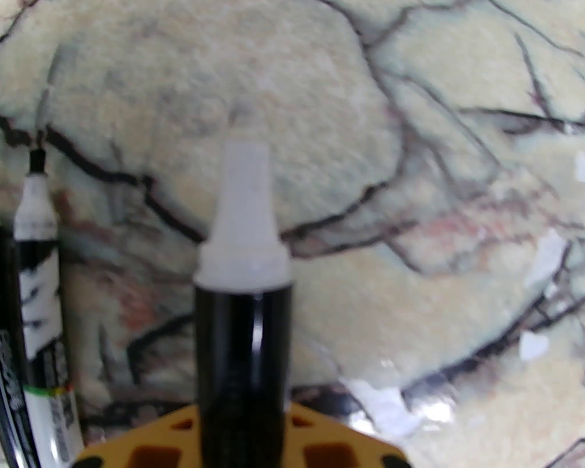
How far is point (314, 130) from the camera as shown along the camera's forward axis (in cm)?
10.0

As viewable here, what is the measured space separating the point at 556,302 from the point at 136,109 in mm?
150

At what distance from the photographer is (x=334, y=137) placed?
10.1 cm

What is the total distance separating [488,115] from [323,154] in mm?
57

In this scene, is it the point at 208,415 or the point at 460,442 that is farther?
the point at 460,442

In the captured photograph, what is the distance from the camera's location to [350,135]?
10.1 centimetres

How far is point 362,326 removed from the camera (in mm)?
102

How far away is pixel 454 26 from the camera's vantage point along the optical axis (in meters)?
0.103

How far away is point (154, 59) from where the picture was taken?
0.317 ft

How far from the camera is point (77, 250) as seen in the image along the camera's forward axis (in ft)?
0.315

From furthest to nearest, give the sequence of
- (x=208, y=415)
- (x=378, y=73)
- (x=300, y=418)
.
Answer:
(x=378, y=73), (x=300, y=418), (x=208, y=415)

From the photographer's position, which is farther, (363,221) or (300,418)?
(363,221)

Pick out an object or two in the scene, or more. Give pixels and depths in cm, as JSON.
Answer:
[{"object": "black marker", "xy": [243, 323], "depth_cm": 4.8}]

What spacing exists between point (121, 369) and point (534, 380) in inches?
5.46

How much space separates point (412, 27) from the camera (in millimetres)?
102

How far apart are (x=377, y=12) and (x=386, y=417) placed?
0.400 feet

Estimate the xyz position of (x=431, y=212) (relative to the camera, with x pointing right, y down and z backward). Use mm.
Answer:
(40, -6, -103)

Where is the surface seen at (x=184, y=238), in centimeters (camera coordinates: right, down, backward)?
(-2.8, 0.1, -9.8)
